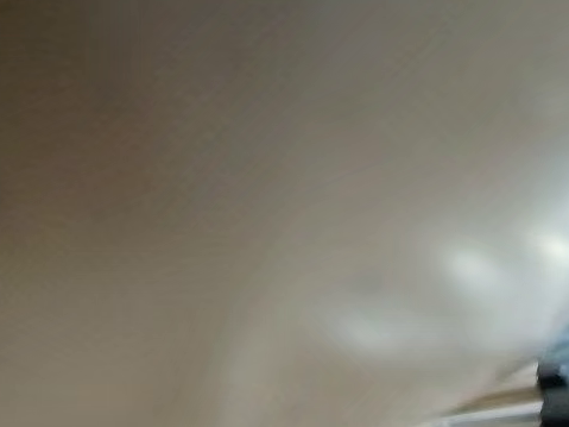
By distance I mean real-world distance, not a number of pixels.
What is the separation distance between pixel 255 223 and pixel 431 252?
0.043 metres

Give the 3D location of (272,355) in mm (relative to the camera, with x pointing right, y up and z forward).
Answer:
(-3, -30, 78)

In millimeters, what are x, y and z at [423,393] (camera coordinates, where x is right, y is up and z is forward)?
(35, -46, 90)

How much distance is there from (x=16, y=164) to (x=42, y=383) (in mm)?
37

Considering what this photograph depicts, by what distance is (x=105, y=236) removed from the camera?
0.065 meters

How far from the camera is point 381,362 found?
0.285 ft

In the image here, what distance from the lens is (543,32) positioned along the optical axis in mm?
77

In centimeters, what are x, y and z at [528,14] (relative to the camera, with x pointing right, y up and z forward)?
(4.9, 4.0, 7.4)

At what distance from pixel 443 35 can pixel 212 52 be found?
4.3 cm

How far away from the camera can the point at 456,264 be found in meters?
0.088

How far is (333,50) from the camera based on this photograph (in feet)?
0.222

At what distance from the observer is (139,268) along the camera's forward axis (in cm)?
6.7

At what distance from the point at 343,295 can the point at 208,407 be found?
3.7 cm

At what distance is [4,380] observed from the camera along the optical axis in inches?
2.56

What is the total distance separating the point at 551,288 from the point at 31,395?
0.402 feet

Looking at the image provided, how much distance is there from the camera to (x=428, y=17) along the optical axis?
69 millimetres

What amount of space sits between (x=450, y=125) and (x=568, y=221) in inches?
1.95

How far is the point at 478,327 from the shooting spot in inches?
3.65

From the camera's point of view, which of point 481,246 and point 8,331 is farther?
point 481,246
